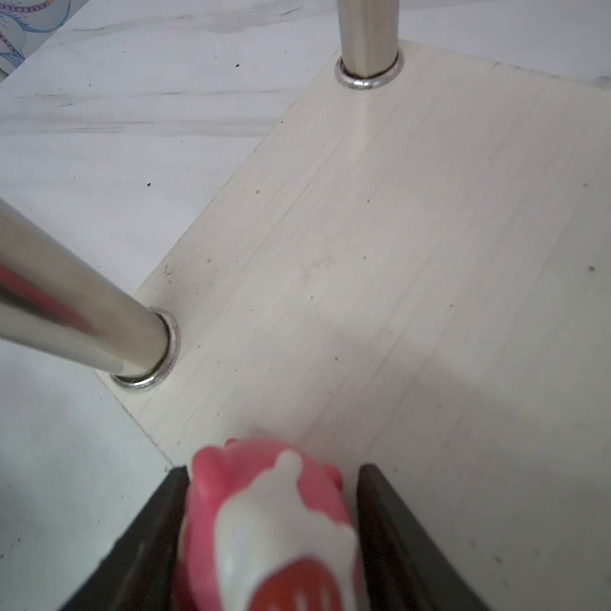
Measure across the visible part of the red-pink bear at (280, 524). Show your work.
True span ≈ 3.6 cm
Opposite edges: (183, 524), (352, 524)
Span in pixels = 352 − 183 = 169 px
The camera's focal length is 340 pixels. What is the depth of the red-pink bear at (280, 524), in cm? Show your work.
Depth = focal length × true span / span in pixels = 340 × 3.6 / 169 = 7.2 cm
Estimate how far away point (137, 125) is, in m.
0.295
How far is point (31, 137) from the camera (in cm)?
32.6
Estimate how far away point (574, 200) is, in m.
0.115
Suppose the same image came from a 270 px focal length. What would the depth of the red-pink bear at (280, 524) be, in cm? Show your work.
Depth = focal length × true span / span in pixels = 270 × 3.6 / 169 = 5.8 cm
